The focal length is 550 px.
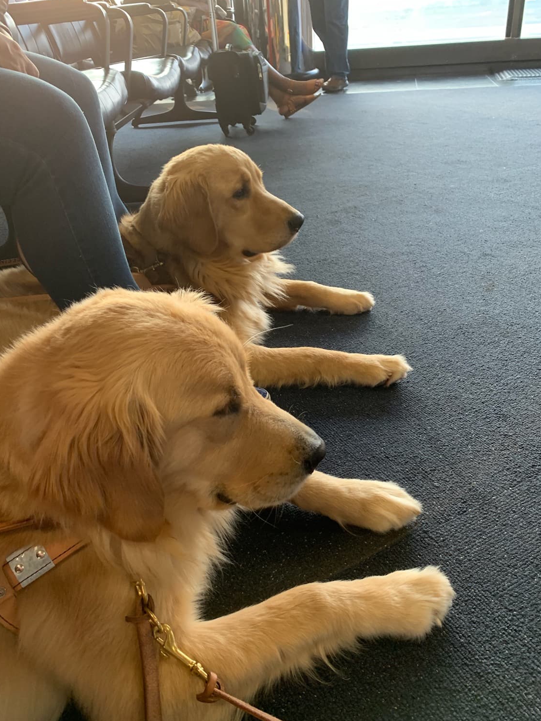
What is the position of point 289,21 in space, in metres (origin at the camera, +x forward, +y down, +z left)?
(6.88, -4.32, -0.24)

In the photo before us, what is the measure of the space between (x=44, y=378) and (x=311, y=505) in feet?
2.75

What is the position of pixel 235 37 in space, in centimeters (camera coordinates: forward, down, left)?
(591, -353, 39)

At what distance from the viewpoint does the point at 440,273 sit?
2715 mm

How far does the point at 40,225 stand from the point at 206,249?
694 mm

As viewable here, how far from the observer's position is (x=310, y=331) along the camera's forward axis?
246 centimetres

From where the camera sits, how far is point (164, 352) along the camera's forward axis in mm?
1020

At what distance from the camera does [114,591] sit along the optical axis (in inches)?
42.1

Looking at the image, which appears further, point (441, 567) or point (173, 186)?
point (173, 186)

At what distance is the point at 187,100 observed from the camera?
7.08 meters

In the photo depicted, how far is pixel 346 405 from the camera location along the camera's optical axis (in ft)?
6.50

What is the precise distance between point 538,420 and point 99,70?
3838mm

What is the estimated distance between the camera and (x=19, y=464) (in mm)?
969

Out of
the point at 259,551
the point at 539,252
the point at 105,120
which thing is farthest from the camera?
the point at 105,120

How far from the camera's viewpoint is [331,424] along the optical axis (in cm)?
191

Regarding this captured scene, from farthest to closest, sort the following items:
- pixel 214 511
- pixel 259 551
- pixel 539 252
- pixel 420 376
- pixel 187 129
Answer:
pixel 187 129 > pixel 539 252 > pixel 420 376 > pixel 259 551 > pixel 214 511

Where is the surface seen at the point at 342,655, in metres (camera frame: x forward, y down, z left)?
(1.25, 0.67, -0.16)

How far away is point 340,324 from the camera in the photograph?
96.6 inches

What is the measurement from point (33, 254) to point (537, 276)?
7.22 feet

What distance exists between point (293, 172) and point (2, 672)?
391 cm

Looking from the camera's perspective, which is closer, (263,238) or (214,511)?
(214,511)

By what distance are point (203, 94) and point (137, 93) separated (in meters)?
4.01
